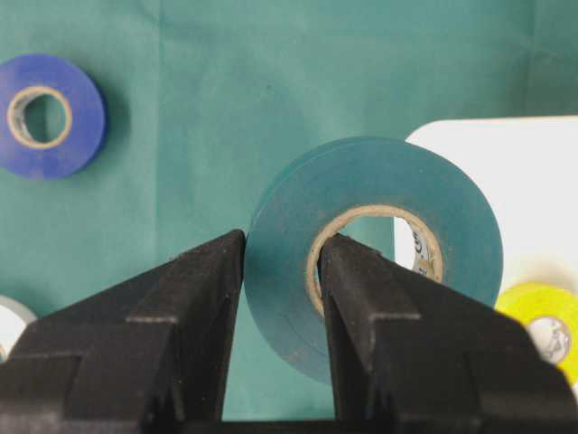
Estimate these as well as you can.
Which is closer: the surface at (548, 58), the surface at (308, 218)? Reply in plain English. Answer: Of the surface at (548, 58) and the surface at (308, 218), the lower depth value goes to the surface at (308, 218).
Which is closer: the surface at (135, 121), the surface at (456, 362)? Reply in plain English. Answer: Of the surface at (135, 121) and the surface at (456, 362), the lower depth value goes to the surface at (456, 362).
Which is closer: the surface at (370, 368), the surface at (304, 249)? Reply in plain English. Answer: Of the surface at (370, 368) and the surface at (304, 249), the lower depth value goes to the surface at (370, 368).
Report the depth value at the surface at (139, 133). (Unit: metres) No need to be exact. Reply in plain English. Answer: The estimated depth of the surface at (139, 133) from the camera is 0.36 m.
